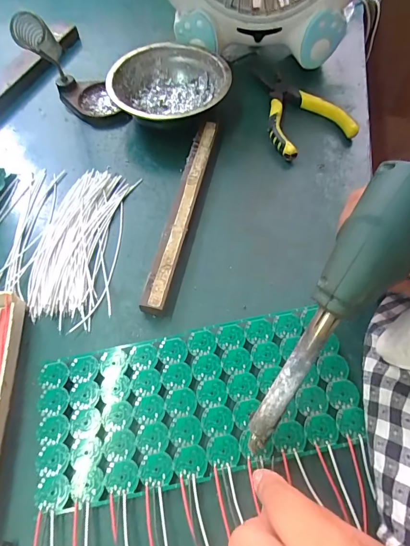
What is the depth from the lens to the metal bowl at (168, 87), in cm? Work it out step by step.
Edge pixels: (105, 82), (232, 82)
Real size across the line of sight ~ 14.0 cm
Size in the image = 232 - 105 = 127 px
Focal length ~ 350 px
Depth = focal length * real size / size in the image = 350 * 14.0 / 127 = 38.6 cm
